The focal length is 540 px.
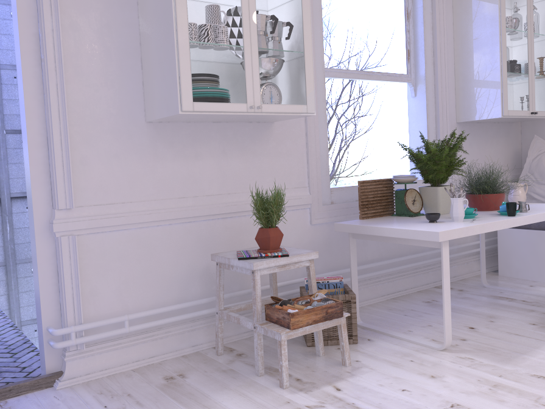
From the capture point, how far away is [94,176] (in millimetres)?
2625

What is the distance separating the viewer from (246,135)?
3143mm

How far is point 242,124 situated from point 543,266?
2.55m

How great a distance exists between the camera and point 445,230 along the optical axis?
2.62 meters

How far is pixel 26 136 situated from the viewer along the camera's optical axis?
8.19 feet

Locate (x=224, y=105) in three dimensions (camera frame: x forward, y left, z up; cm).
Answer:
(259, 23, 47)

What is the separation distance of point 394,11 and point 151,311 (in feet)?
9.32

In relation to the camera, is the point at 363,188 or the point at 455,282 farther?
the point at 455,282

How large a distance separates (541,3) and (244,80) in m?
2.93

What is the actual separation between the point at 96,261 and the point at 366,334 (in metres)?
1.52

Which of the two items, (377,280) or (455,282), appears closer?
(377,280)

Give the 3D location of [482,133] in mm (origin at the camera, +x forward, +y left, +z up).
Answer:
(4521, -1750, 589)

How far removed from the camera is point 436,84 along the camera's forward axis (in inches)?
164

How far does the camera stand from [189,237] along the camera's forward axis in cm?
294

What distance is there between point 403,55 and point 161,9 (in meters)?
2.24

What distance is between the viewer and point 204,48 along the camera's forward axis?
252 centimetres

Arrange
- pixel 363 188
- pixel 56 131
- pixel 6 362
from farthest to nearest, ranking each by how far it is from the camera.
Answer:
pixel 363 188
pixel 6 362
pixel 56 131

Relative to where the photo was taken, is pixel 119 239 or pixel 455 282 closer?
pixel 119 239

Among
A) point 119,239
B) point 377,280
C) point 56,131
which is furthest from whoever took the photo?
point 377,280

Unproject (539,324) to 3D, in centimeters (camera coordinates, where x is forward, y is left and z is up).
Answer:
(308, -151, -68)

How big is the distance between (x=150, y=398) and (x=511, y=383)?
155 cm

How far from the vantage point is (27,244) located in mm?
5568

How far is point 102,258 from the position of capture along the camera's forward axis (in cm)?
266
